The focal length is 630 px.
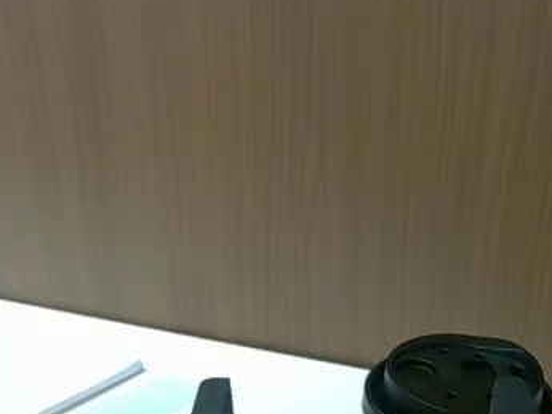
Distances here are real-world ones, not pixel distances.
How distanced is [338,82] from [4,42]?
0.902ft

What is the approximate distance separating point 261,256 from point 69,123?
0.617ft

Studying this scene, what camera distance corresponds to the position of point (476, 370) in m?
0.28

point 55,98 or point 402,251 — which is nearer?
point 402,251

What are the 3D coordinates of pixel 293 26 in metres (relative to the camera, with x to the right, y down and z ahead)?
(0.012, -0.119, 0.428)

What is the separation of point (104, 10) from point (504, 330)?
370 millimetres

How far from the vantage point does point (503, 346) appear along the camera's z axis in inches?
11.70

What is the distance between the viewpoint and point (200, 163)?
487 mm

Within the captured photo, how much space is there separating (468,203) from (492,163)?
31 millimetres

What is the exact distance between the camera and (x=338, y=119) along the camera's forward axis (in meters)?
0.43

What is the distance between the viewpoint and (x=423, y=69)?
0.40 m

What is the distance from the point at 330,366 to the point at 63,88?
0.30 m

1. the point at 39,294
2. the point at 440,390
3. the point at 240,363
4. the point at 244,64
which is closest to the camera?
the point at 440,390

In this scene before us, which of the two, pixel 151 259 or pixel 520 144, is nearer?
pixel 520 144

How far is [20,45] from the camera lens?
1.691ft

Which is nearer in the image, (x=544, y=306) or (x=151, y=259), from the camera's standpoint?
(x=544, y=306)

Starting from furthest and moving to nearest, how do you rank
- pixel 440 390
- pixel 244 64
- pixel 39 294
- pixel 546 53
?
pixel 39 294, pixel 244 64, pixel 546 53, pixel 440 390

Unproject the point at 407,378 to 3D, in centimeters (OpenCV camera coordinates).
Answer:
(6.0, 7.9, 28.0)

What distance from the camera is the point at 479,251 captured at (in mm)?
423

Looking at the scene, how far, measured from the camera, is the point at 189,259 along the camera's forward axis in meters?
0.52

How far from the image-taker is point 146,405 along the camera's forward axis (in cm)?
44.4

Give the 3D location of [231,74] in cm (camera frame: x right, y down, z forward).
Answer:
(-3.1, -9.3, 45.6)

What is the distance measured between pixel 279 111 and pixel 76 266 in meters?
0.25
